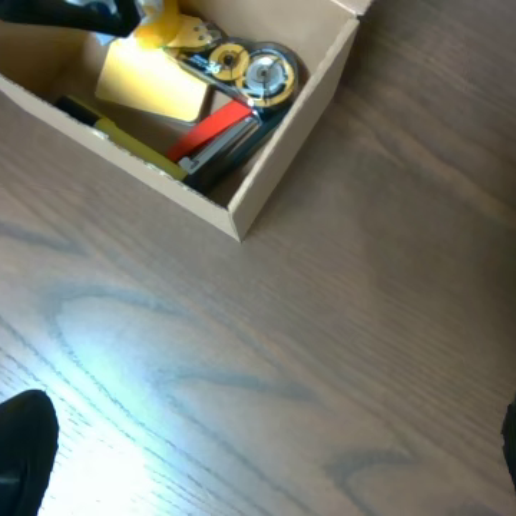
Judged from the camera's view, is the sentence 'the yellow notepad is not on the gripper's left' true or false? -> False
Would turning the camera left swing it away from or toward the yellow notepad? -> Toward
